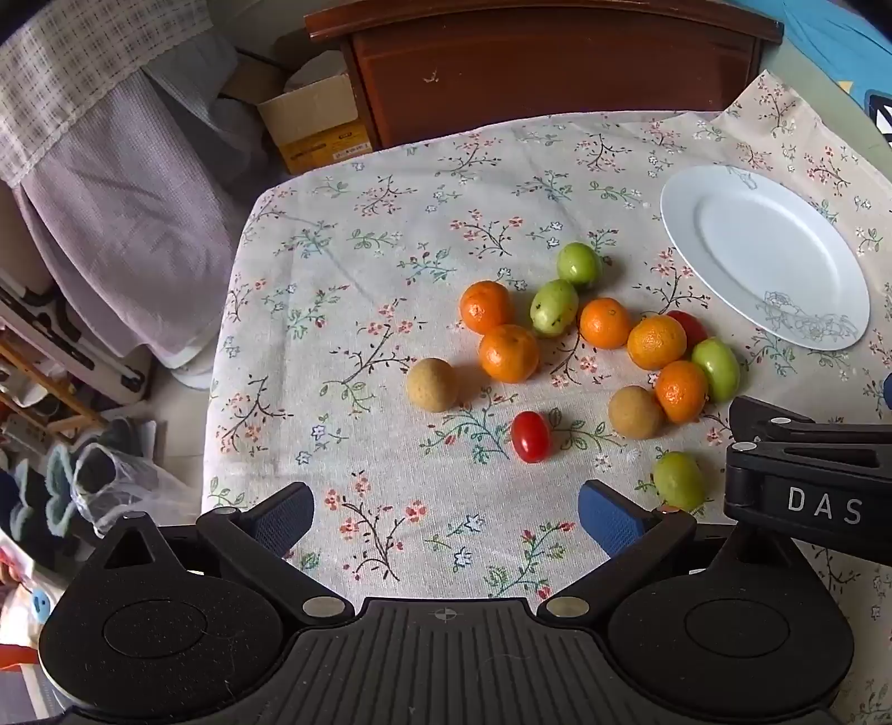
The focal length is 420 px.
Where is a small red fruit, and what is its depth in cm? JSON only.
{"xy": [531, 434], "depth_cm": 19.9}
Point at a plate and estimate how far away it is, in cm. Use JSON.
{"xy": [757, 245], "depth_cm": 25.1}
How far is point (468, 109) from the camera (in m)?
0.346
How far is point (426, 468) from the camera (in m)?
0.213
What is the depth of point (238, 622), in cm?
5.2
